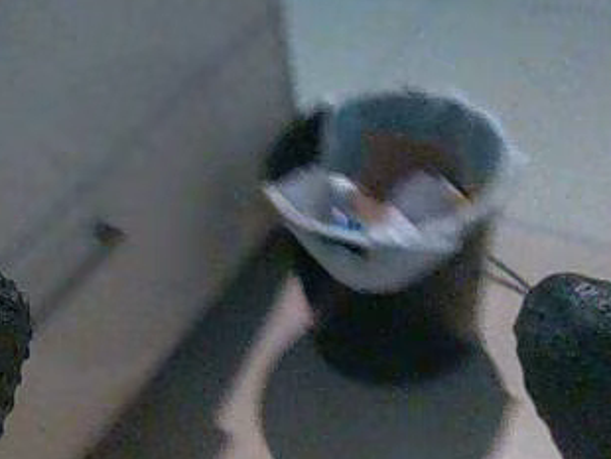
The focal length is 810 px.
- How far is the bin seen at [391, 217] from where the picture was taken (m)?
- It's about 0.869 m away.
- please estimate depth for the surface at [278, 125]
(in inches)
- Looks like 35.9 in.
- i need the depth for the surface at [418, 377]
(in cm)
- It's about 88.4 cm away.
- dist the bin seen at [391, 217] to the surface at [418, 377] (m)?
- I get 0.177 m.
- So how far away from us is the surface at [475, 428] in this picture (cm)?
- About 84.8 cm from the camera.
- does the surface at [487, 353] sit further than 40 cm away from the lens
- Yep
